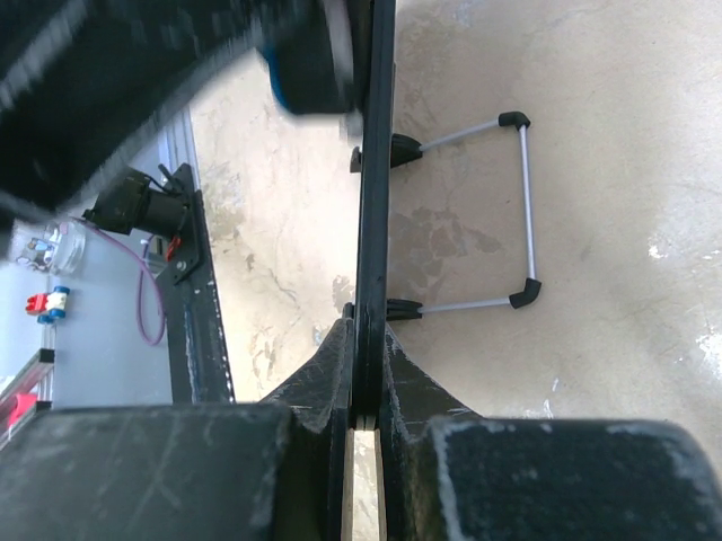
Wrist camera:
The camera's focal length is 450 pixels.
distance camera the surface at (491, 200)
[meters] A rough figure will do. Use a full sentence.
From the viewpoint of this photo, the surface at (491, 200) is 0.35 metres away.
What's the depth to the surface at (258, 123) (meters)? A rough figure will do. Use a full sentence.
The surface at (258, 123) sits 0.60 metres from the camera.
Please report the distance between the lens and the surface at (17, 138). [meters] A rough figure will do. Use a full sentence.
From where the picture was taken, the surface at (17, 138) is about 0.09 metres away.
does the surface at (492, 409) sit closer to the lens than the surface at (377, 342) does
No
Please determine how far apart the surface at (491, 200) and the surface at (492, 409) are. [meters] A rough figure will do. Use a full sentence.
The real-world distance between the surface at (491, 200) and the surface at (492, 409) is approximately 0.16 metres.
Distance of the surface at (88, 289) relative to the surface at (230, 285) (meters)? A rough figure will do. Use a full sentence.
The real-world distance between the surface at (230, 285) and the surface at (88, 289) is approximately 0.47 metres.
